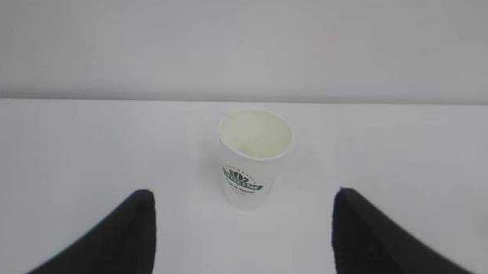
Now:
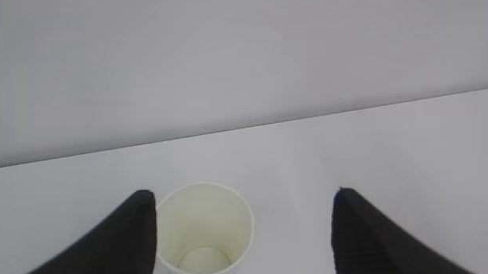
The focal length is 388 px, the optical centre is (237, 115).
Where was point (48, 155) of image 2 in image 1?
[129, 99]
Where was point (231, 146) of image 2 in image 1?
[274, 112]
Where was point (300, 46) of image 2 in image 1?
[343, 37]
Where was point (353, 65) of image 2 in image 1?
[383, 63]
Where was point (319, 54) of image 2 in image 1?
[357, 47]
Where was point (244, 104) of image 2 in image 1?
[289, 82]
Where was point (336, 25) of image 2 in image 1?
[373, 23]
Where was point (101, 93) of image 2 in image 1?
[183, 50]
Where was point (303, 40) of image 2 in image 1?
[345, 32]
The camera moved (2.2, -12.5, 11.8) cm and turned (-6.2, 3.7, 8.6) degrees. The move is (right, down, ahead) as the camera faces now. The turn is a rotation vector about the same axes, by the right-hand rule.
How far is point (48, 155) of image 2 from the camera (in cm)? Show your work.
In image 1: (129, 99)
Lens distortion: small
Corrected for the turn = (129, 99) rotated by (6.2, -3.7, -8.6) degrees = (96, 75)
Parallax in y = 75 - 155 = -80 px
Pixels from centre = 75 - 115 = -40 px
Depth = (focal length · move down - pixels from centre · move ahead) / parallax = (388 · (-12.5) - (-40) · 11.8) / (-80) = (-4850 - (-472)) / (-80) = -4378 / (-80) = 54.7 cm
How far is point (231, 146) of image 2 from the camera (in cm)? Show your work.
In image 1: (274, 112)
Lens distortion: small
Corrected for the turn = (274, 112) rotated by (6.2, -3.7, -8.6) degrees = (245, 66)
Parallax in y = 66 - 146 = -80 px
Pixels from centre = 66 - 115 = -49 px
Depth = (focal length · move down - pixels from centre · move ahead) / parallax = (388 · (-12.5) - (-49) · 11.8) / (-80) = (-4850 - (-578.2)) / (-80) = -4271.8 / (-80) = 53.4 cm
